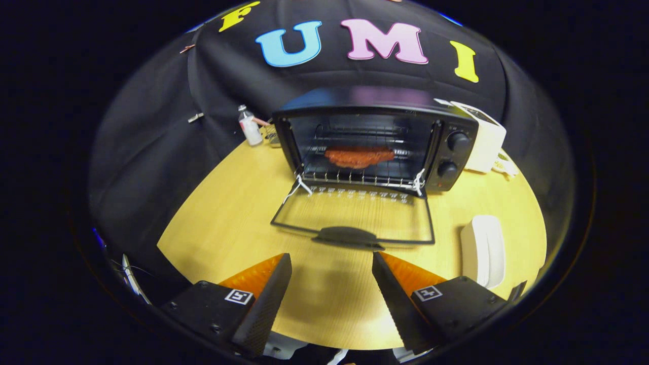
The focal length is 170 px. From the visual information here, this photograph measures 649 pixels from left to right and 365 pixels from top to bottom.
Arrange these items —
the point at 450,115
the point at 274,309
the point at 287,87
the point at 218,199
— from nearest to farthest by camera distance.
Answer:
the point at 274,309 → the point at 450,115 → the point at 218,199 → the point at 287,87

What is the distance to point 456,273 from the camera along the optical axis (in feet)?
0.569

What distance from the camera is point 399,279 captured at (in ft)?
0.294

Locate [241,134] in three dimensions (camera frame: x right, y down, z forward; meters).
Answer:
(-0.530, -0.380, 0.847)

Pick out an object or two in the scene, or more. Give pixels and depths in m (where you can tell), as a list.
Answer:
- boxy black toaster oven [375, 137]
- small clear bottle [249, 126]
- curved black handle [347, 235]: 0.258 m
- wire rack [360, 174]
- tabletop [228, 222]: 0.334 m
- white box-shaped appliance [484, 142]

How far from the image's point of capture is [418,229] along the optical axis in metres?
0.254

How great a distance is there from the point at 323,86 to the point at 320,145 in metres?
0.462

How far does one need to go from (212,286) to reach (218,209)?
0.390 meters

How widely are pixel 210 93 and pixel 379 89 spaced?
0.946 m

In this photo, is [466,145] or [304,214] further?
[304,214]

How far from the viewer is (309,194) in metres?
0.358

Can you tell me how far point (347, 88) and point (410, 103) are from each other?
0.180 m

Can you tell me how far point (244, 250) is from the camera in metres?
0.276

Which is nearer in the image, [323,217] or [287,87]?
[323,217]

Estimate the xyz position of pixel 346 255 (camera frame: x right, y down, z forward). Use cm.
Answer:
(2.7, 12.1, 24.5)

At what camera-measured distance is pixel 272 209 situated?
342 mm

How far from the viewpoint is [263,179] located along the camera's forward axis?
0.429 meters

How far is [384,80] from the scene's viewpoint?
539mm
